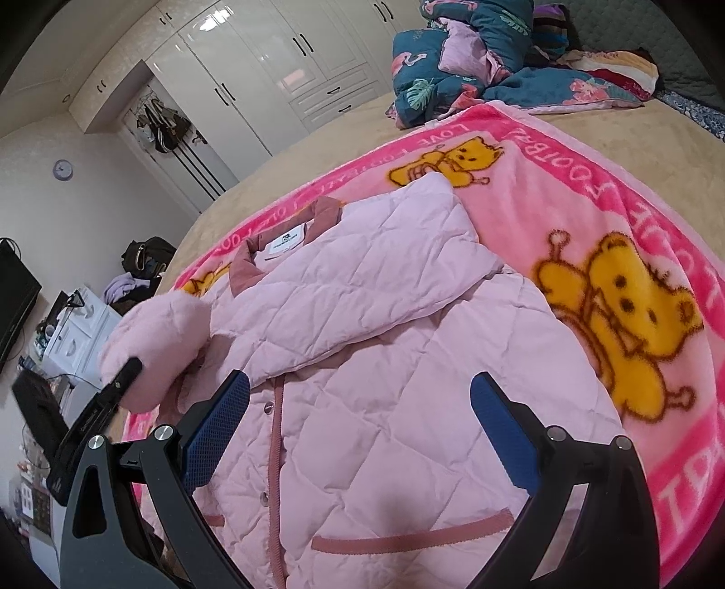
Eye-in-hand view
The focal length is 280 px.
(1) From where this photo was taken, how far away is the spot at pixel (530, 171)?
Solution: 12.7in or so.
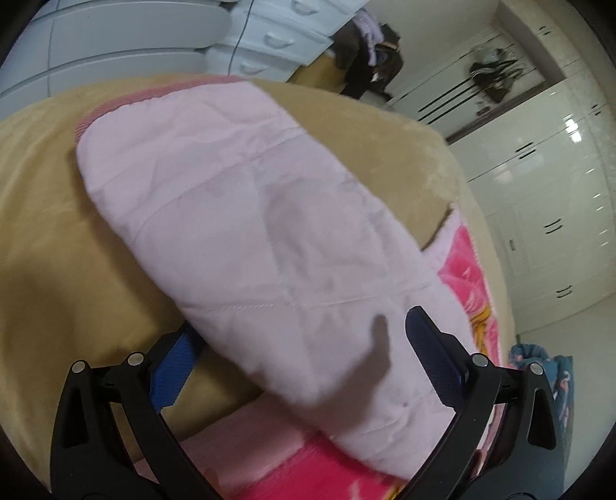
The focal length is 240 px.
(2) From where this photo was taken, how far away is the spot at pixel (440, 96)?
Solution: 80.4in or so.
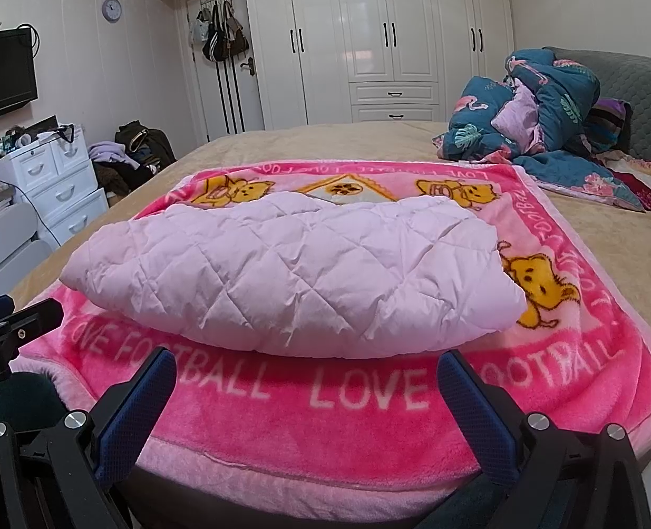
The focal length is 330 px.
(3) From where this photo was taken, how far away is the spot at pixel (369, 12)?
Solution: 82.0in or so.
